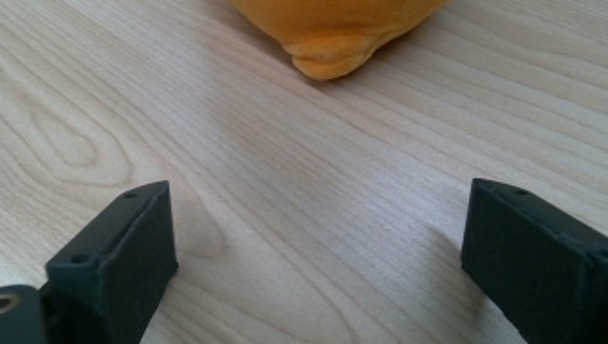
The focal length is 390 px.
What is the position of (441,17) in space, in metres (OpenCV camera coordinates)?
(0.053, -0.060, 0.154)

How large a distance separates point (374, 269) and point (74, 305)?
0.07 metres

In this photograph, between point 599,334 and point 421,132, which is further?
point 421,132

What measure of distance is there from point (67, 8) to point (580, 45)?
0.20 metres

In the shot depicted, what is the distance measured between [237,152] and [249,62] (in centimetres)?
3.8

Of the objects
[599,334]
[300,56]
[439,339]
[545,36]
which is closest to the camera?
[599,334]

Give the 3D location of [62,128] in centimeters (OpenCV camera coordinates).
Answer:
(-7.8, -1.4, 12.3)

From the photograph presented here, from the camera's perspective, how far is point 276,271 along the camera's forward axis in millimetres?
103

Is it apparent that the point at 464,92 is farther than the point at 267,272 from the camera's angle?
Yes

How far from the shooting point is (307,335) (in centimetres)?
9.5

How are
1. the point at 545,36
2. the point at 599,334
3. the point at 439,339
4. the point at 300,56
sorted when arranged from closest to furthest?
the point at 599,334
the point at 439,339
the point at 300,56
the point at 545,36

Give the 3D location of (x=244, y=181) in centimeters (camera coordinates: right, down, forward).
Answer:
(-1.8, 0.3, 11.6)

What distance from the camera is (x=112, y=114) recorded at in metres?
0.13

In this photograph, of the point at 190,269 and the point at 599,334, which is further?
the point at 190,269

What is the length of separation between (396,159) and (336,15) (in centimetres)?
4.6

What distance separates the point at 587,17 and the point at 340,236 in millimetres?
136

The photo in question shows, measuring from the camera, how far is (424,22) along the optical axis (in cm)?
15.2

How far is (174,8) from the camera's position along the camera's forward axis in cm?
15.3

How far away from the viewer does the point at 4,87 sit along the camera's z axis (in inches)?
5.13

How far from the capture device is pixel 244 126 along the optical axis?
126 mm

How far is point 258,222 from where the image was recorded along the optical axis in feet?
0.36

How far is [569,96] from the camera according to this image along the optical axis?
0.449 feet

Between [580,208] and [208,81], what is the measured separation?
121mm
